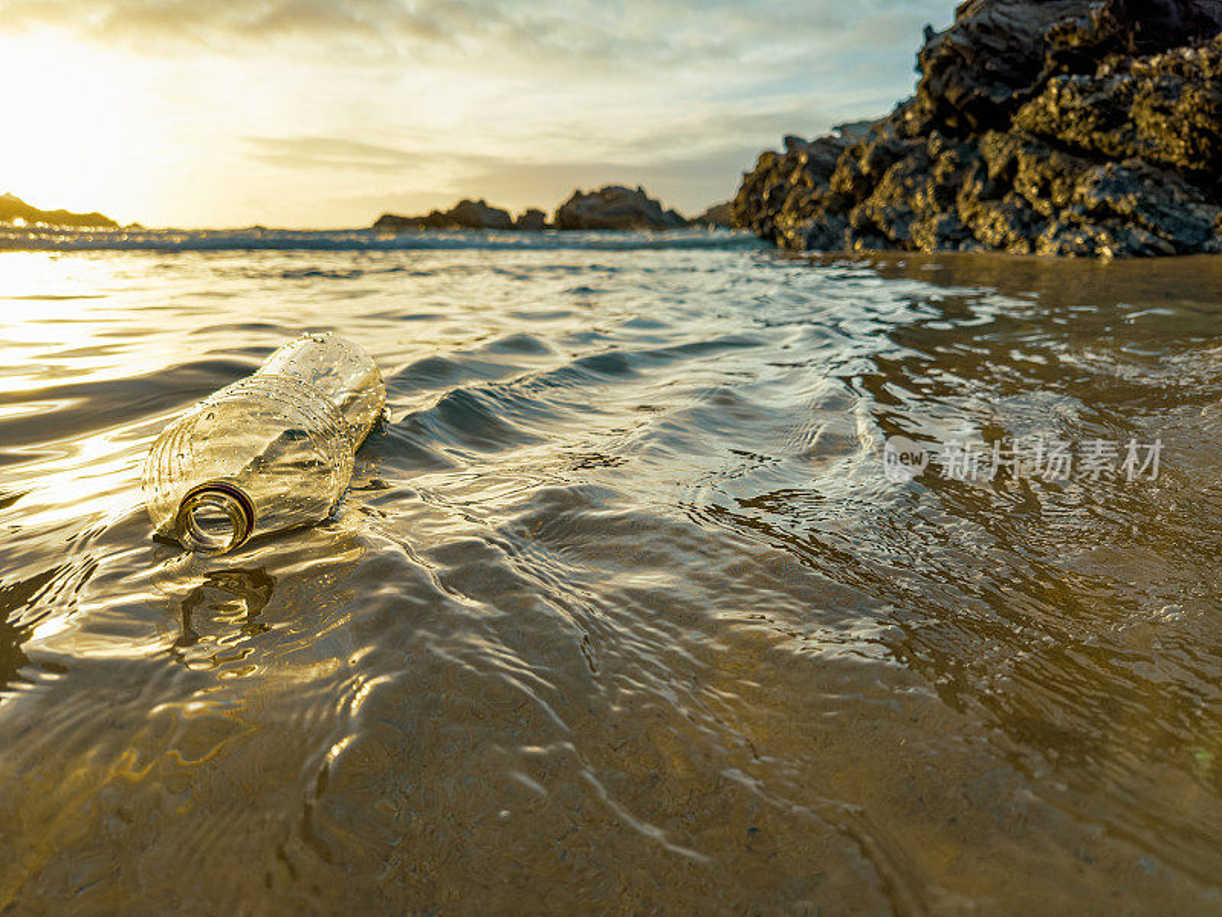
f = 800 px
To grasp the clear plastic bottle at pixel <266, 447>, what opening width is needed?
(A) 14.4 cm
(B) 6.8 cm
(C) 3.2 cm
(B) 6.8 cm
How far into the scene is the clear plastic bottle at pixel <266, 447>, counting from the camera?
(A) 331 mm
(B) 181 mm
(A) 331 mm
